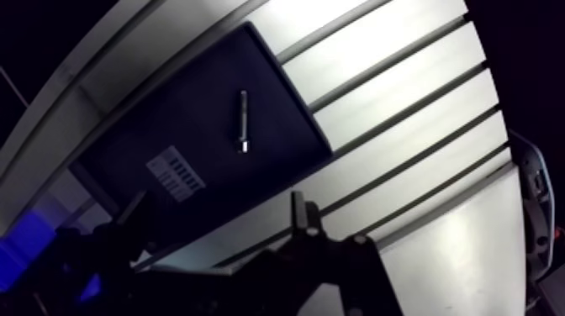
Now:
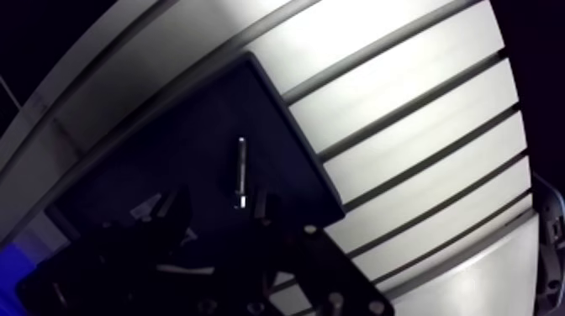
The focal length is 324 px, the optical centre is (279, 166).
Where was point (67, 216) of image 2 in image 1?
[89, 171]
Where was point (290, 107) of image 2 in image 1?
[284, 66]
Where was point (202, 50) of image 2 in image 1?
[209, 21]
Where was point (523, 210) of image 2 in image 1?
[502, 163]
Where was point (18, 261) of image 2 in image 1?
[38, 226]
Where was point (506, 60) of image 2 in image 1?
[471, 22]
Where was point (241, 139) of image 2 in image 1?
[243, 92]
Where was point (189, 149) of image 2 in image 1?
[199, 104]
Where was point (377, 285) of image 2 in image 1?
[369, 233]
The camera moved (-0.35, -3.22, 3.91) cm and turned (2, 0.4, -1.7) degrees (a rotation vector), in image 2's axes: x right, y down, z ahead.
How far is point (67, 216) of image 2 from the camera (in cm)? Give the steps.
Match in image 1: (89, 171)
Lens distortion: too large to triangulate
Depth ≈ 22.3 cm
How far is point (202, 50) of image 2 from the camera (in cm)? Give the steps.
Match in image 1: (209, 21)
Lens distortion: too large to triangulate
Depth ≈ 19.4 cm
